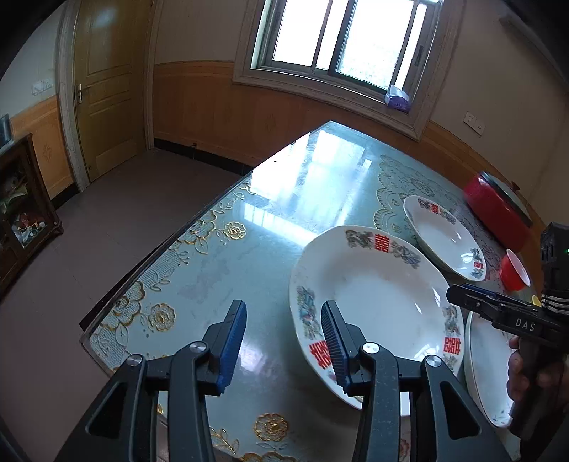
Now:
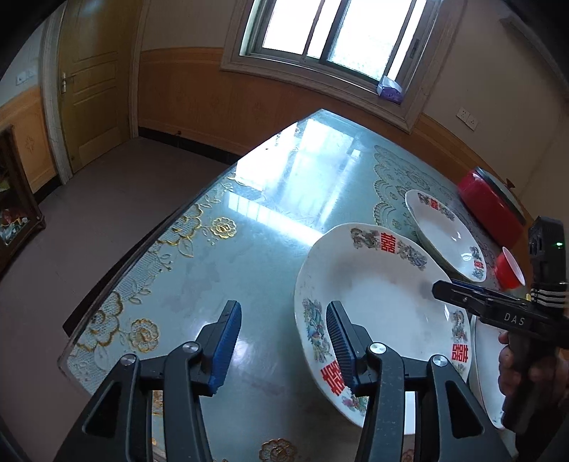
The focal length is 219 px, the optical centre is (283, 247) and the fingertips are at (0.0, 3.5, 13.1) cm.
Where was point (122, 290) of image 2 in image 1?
[144, 280]
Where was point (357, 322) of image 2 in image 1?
[350, 322]
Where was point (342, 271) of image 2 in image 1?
[337, 269]
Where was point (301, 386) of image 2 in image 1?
[294, 365]
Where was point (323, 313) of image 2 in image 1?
[317, 304]
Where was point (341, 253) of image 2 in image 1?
[336, 252]
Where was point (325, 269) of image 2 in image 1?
[320, 265]
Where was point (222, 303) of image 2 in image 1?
[230, 297]
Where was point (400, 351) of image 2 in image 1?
[393, 350]
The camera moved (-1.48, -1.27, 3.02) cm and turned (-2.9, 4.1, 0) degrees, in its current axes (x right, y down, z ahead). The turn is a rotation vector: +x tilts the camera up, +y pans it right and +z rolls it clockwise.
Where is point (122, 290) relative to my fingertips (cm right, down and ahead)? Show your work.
In image 1: (144, 280)
Lens distortion: too large to triangulate
Depth by eye: about 14.6 cm
Right of the camera: about -13.7 cm
Down from the camera: about 3.6 cm
Offset = (right, down, depth) - fingertips = (-13.7, 3.6, 14.6) - (0.0, 3.5, 13.1) = (-13.7, 0.1, 1.5) cm
Between the fingers? no
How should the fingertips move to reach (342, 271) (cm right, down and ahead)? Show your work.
In image 1: (337, 269)
Lens distortion: small
With the camera's turn undone = (337, 269) rotated by (2.9, -4.1, 0) degrees = (320, 258)
Parallax in x = 320 - 342 = -22 px
Pixels from centre = 320 - 283 = 37 px
Depth = (focal length * move right - pixels from centre * move ahead) / parallax = (219 * (-1.48) - 37 * 3.02) / (-22) = (-324.12 - 111.74) / (-22) = -435.86 / (-22) = 19.8 cm
Right of the camera: about 5.5 cm
Down from the camera: about 2.2 cm
Offset = (right, down, depth) - fingertips = (5.5, 2.2, 19.8) - (0.0, 3.5, 13.1) = (5.5, -1.3, 6.7) cm
Between the fingers? no
